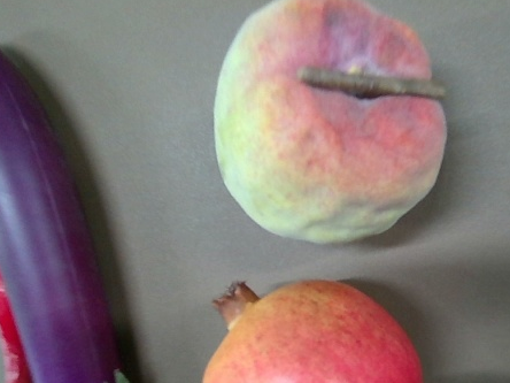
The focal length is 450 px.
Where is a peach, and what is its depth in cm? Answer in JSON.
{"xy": [326, 166], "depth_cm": 12.3}
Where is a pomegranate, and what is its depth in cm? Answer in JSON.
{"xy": [313, 376], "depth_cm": 13.1}
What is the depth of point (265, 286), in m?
0.204
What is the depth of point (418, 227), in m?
0.186
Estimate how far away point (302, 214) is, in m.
0.134
